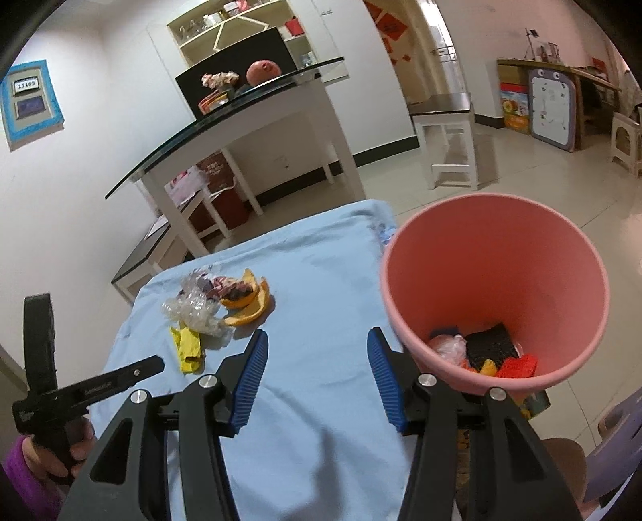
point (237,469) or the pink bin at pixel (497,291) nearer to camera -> Point (237,469)
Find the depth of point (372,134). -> Around 172.9 cm
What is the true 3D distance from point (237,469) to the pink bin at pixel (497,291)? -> Around 37.0 cm
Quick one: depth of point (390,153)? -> Around 181.6 cm
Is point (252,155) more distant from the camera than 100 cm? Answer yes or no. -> Yes
